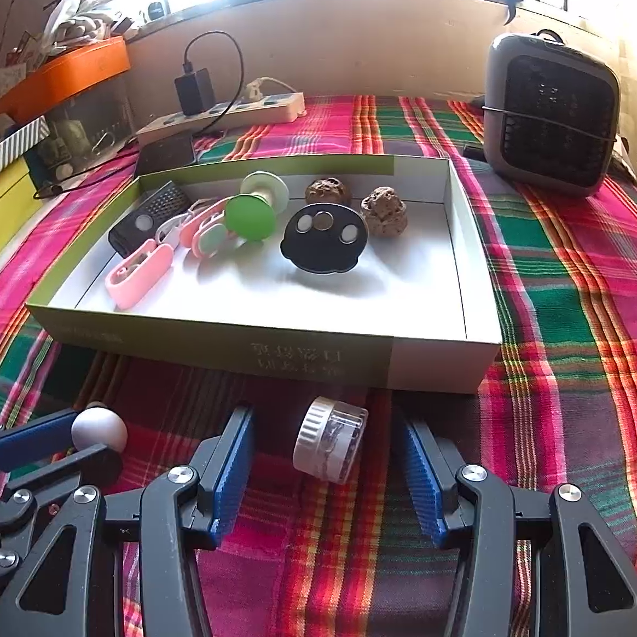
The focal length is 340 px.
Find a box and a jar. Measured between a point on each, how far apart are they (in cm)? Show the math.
Box: at (435, 371), depth: about 11.5 cm
Jar: at (333, 439), depth: about 9.8 cm
Difference in the image plane: about 4.2 cm
Depth difference = 11.5 - 9.8 = 1.7 cm
Distance = sqrt(difference in the image plane^2 + depth difference^2) = sqrt(4.2^2 + 1.7^2) = 4.5 cm
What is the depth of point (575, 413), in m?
0.114
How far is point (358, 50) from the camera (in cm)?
40.8
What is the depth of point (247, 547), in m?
0.099
